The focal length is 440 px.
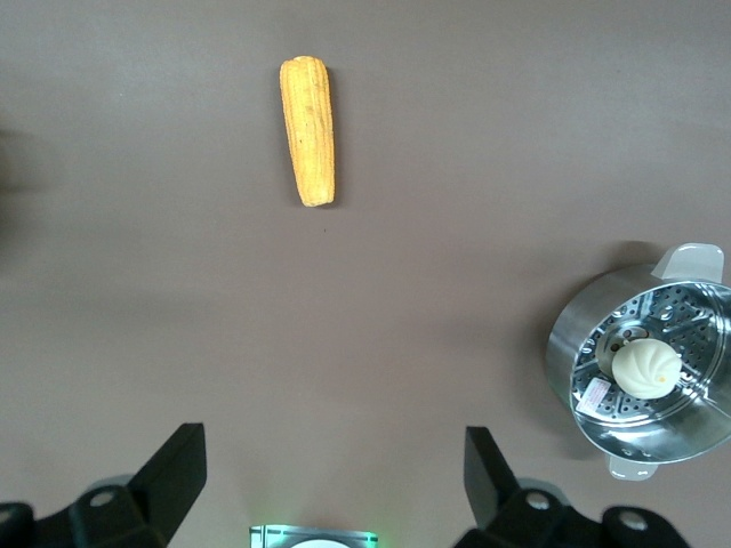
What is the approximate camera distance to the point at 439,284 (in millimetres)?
562

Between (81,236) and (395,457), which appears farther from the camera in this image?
(395,457)

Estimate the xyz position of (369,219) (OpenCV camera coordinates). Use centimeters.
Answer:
(0.1, -6.8, 53.8)

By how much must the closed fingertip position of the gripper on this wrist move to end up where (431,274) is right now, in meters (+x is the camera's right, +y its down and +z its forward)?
(0.090, -0.061, 0.394)

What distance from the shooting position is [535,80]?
0.49 meters

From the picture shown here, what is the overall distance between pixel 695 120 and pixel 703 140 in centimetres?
2.7

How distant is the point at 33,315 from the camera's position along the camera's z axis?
1.882 ft

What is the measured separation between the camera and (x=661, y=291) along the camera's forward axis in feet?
1.82

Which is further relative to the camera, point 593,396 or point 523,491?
point 593,396

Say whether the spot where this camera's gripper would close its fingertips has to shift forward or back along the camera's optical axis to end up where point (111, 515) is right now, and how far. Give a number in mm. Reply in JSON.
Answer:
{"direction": "back", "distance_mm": 65}

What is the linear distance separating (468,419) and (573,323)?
199 mm

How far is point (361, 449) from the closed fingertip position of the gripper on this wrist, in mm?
505

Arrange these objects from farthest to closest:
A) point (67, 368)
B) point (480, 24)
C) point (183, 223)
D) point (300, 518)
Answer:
point (300, 518) → point (67, 368) → point (183, 223) → point (480, 24)

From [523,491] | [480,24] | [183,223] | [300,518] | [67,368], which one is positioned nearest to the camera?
[523,491]

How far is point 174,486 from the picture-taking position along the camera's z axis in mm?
125

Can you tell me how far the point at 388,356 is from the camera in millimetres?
590

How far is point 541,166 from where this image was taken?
520 mm

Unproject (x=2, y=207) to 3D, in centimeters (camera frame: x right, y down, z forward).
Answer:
(-44.5, -8.4, 53.3)

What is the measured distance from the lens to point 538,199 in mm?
531

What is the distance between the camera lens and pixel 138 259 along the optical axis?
55.2 centimetres

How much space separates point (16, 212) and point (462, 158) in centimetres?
54.4

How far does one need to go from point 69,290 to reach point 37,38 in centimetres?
29.2

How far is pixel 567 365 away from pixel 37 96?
0.69m

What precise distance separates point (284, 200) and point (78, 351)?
35.2cm

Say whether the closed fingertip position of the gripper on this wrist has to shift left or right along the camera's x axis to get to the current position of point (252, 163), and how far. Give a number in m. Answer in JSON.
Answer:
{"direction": "left", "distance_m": 0.125}

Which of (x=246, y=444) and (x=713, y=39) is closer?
(x=713, y=39)

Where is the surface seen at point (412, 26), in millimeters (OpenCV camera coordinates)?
(48, -272, 479)
